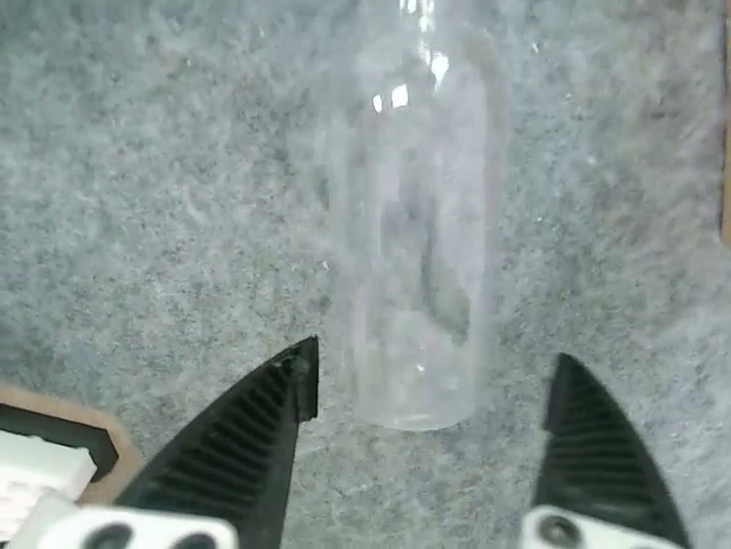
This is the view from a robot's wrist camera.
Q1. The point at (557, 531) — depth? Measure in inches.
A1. Depth: 2.9 inches.

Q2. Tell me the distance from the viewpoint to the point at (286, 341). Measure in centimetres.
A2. The camera is 17.4 centimetres from the point at (286, 341).

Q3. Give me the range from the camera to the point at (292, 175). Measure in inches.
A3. The depth is 6.0 inches.

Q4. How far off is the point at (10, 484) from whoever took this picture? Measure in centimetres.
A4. About 15.0 centimetres.

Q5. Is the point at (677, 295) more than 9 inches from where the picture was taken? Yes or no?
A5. no

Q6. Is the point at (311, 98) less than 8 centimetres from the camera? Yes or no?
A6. no

